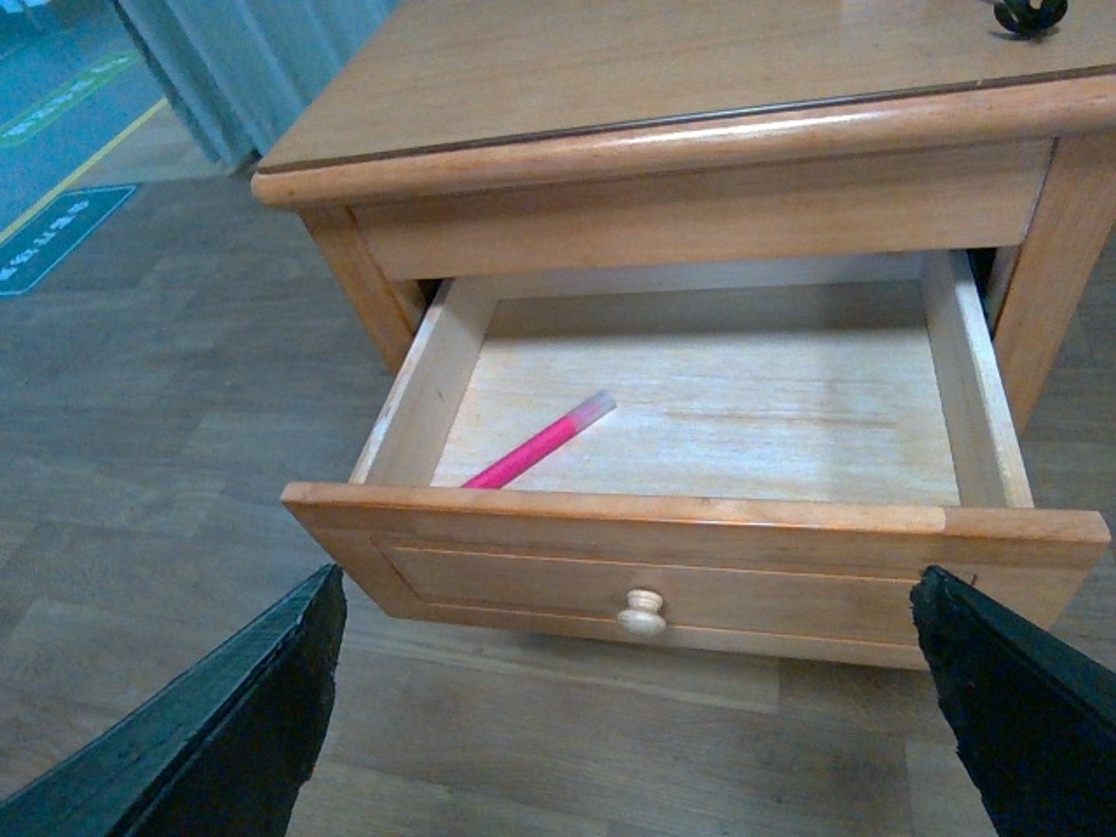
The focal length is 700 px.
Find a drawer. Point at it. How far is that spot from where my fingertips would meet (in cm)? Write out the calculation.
Where the fingertips would meet: pixel (613, 583), depth ≈ 10.0 cm
Drawer: pixel (808, 445), depth ≈ 42.6 cm
Forward = object depth - fingertip depth = 42.6 - 10.0 = 32.6 cm
Right of the fingertips ≈ 14.5 cm
Down from the fingertips ≈ -1.1 cm
Distance = √(forward² + right² + down²) = √(32.6² + 14.5² + (-1.1)²) = 35.7 cm
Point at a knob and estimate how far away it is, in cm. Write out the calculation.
Position in the image: (640, 619)
Edges: (641, 590), (641, 637)
Size in the image = 637 - 590 = 47 px
True size ≈ 2.3 cm
Depth = focal length · true size / size in the image = 700 · 2.3 / 47 = 34.3 cm
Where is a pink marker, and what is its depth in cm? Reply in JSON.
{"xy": [548, 440], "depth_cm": 46.5}
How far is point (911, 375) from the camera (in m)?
0.439
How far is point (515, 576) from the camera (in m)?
0.367
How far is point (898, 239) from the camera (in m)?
0.368
